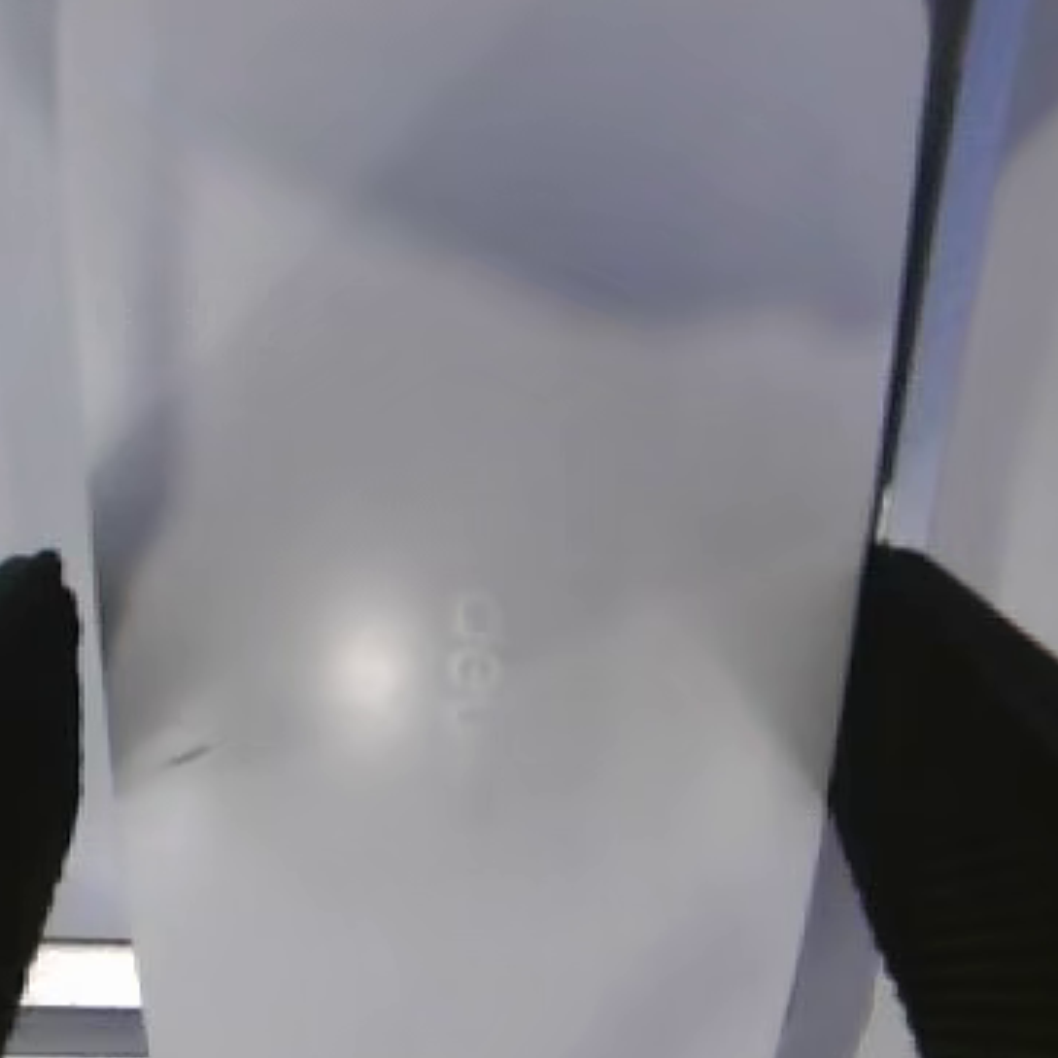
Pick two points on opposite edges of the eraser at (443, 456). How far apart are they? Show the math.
Real size: about 6.0 cm
Opposite edges: (91, 456), (875, 456)
Size in pixels = 875 - 91 = 784 px
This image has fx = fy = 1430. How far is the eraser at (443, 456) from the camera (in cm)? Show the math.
Distance from the camera = focal length * real size / size in pixels = 1430 * 6.0 / 784 = 10.9 cm
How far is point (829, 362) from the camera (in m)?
0.107
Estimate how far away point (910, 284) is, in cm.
13.4
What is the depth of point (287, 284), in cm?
10.5
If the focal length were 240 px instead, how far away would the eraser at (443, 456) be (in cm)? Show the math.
Distance from the camera = focal length * real size / size in pixels = 240 * 6.0 / 784 = 1.8 cm
